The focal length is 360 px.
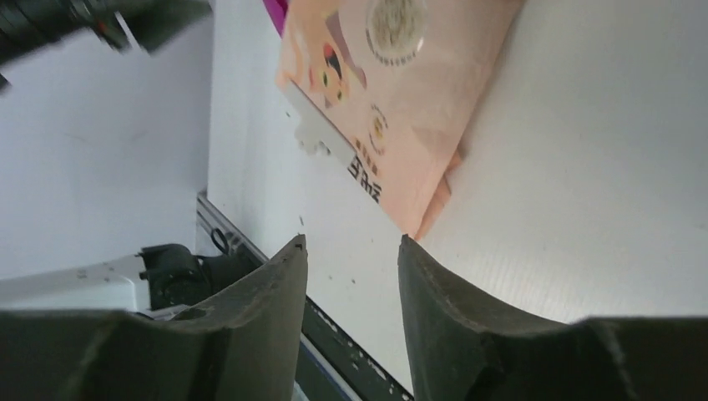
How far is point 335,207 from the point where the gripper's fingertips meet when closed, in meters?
0.230

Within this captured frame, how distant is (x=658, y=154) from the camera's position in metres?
0.167

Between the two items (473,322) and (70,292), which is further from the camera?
(70,292)

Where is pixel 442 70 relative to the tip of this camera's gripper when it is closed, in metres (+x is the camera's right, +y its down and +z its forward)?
(0.054, -0.096, 0.068)

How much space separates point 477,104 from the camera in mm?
240

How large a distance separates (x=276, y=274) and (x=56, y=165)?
0.747m

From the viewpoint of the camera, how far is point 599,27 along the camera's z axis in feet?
0.597

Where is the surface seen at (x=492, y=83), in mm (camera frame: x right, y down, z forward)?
(87, -76, 231)

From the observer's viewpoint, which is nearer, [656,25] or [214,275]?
[656,25]

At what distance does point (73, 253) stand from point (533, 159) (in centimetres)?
82.2

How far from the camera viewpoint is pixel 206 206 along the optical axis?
758 mm

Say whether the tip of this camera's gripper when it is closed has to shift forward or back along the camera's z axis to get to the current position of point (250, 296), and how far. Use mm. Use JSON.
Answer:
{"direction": "back", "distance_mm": 65}

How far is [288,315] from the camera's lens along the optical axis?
0.103 metres

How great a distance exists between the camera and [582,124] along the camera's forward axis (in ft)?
0.626

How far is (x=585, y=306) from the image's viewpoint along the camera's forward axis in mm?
194

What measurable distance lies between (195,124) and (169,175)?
12.0 centimetres

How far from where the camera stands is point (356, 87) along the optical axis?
27.5cm

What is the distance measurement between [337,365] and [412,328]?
31.3cm

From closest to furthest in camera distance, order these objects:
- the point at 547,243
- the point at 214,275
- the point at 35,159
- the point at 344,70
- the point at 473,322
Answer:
the point at 473,322 < the point at 547,243 < the point at 344,70 < the point at 214,275 < the point at 35,159

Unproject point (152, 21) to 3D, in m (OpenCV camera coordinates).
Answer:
(-0.196, -0.172, 0.341)

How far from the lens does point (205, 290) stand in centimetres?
49.8

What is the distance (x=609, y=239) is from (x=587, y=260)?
0.052 feet

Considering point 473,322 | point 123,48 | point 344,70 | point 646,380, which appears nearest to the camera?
point 646,380

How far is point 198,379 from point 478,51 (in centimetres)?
21.1

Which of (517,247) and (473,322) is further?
(517,247)

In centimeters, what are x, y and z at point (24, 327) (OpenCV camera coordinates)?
(-3.0, 1.1, 3.2)

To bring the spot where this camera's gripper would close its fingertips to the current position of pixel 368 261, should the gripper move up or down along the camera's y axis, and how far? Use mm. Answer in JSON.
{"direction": "down", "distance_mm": 41}
